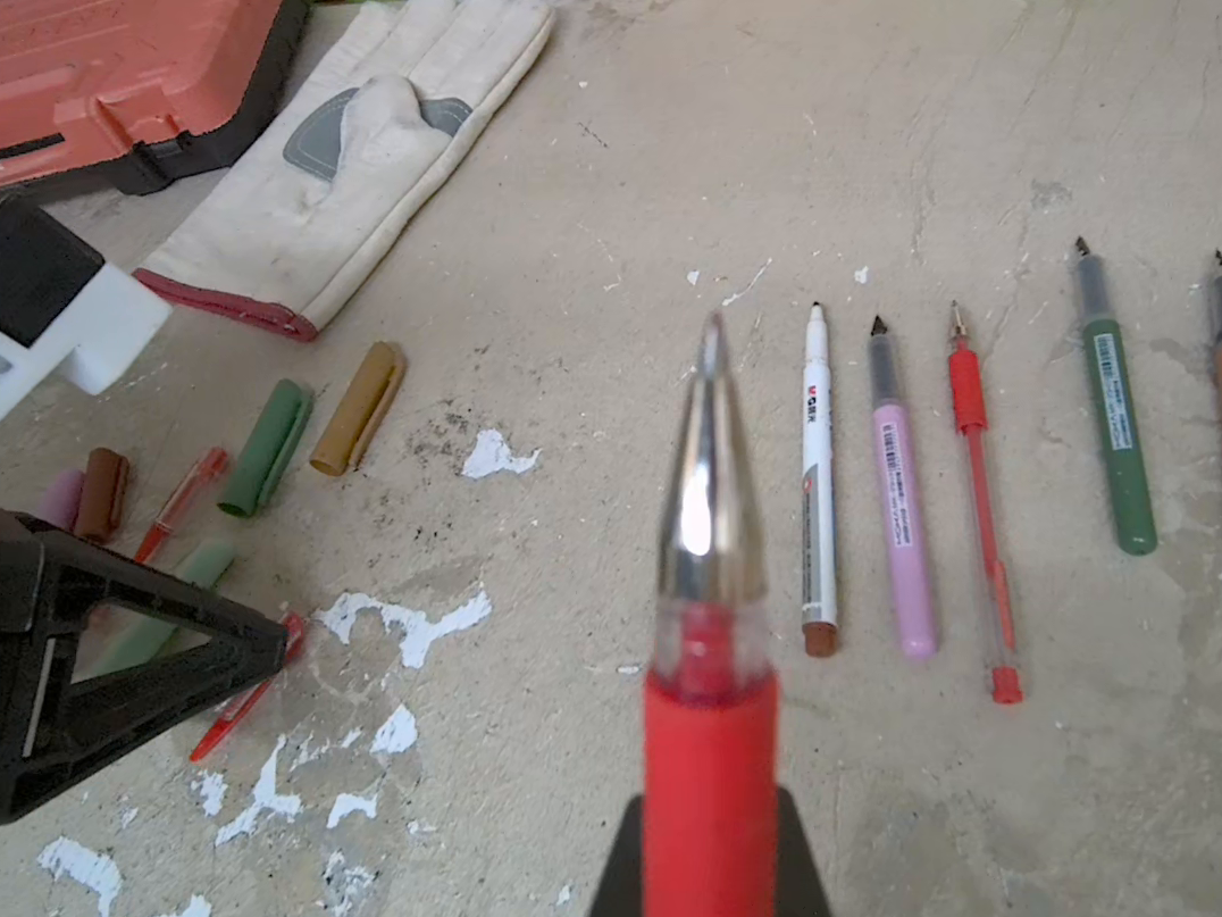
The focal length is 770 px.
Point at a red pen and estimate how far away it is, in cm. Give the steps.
Pixel: (710, 731)
Edges: (644, 701), (779, 703)
Size in the image = √((779 - 644)² + (703 - 701)²) = 135 px
True size ≈ 1.0 cm
Distance from the camera = focal length · true size / size in the image = 770 · 1.0 / 135 = 5.7 cm
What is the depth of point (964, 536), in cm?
24.4
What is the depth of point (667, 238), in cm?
34.8
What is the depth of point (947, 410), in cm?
27.1
